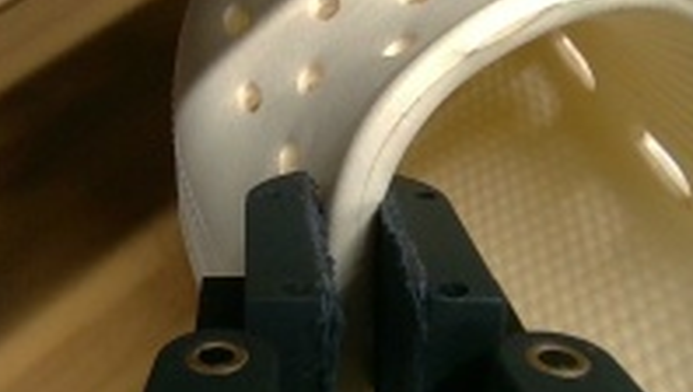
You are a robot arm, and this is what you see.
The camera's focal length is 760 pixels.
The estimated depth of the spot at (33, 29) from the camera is 29.5 centimeters.
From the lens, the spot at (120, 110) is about 27.0 centimeters away.
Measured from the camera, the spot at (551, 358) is 7.4 centimeters away.
